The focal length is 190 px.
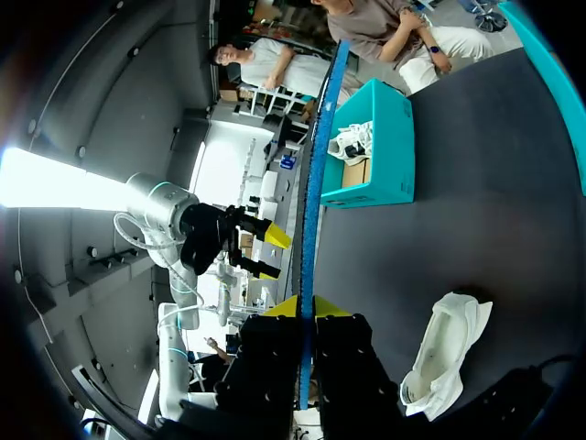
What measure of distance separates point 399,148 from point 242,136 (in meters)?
4.954

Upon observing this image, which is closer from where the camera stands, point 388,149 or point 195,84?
point 388,149

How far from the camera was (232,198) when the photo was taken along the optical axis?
4.430m

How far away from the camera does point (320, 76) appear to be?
1116mm

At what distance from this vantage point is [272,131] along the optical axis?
4.362 metres

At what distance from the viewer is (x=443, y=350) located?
0.189 metres

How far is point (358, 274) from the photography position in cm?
55.4

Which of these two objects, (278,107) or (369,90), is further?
(278,107)

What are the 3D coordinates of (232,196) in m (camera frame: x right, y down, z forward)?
(-1.846, -0.709, 4.424)

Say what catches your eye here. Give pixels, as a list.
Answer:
- insole (315, 197)

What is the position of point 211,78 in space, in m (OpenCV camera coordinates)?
(-2.250, -3.464, 3.116)

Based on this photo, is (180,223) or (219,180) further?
(219,180)

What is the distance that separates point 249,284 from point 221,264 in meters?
3.148

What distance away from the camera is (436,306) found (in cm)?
20.3

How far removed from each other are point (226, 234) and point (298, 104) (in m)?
4.603

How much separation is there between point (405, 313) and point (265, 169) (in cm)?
455.9

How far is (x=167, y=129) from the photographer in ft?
10.440

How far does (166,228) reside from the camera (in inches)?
10.59
